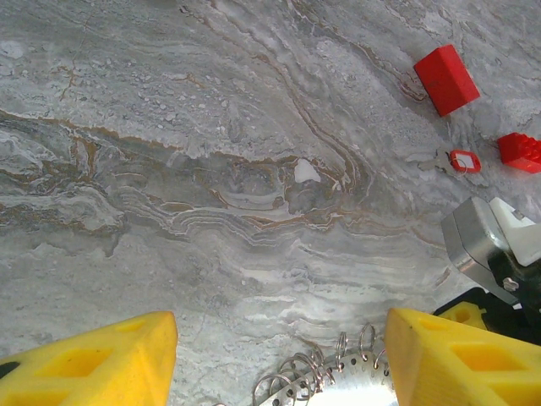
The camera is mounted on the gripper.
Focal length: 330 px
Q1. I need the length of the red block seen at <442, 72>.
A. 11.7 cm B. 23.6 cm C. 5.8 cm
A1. C.

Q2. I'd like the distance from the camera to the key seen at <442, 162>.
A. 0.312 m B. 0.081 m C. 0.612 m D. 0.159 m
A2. A.

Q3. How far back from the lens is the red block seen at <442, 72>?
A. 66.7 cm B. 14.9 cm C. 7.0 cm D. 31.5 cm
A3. D.

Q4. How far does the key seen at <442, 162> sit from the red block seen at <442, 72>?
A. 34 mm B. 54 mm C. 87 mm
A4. C.

